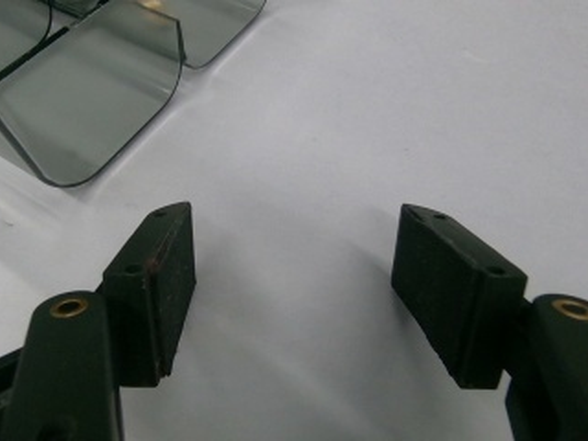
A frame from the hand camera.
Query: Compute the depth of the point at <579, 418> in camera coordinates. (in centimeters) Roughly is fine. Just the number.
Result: 5
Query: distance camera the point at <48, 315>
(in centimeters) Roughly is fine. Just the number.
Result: 6
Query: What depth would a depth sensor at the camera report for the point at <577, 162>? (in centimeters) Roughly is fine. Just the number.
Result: 14
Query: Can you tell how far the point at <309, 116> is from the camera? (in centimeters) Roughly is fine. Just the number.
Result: 14
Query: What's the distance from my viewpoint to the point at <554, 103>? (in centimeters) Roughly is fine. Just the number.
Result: 15
